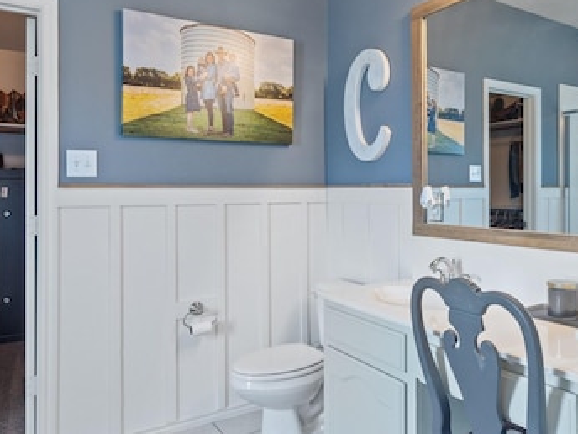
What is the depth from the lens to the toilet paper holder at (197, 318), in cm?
254.1
